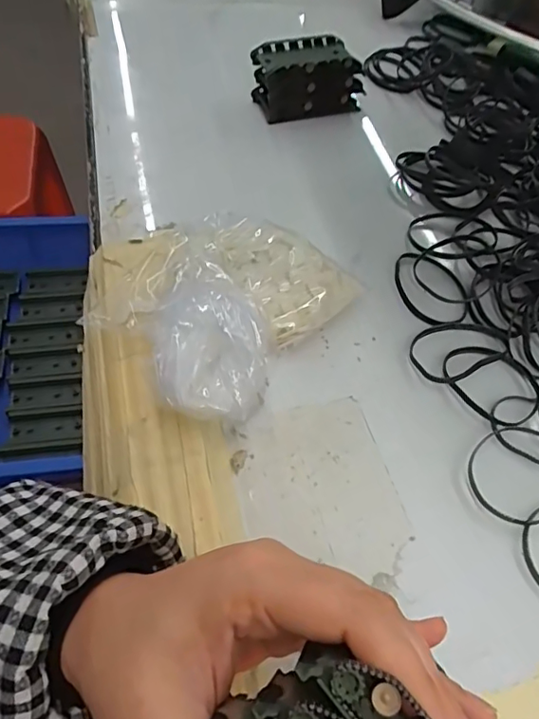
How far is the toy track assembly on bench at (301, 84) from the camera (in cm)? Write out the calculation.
Edge pixels: (251, 91), (364, 91)
Actual span ≈ 10.4 cm
Span in pixels = 364 - 251 = 113 px
Focal length ≈ 540 px
Depth = focal length · actual span / span in pixels = 540 · 10.4 / 113 = 49.7 cm
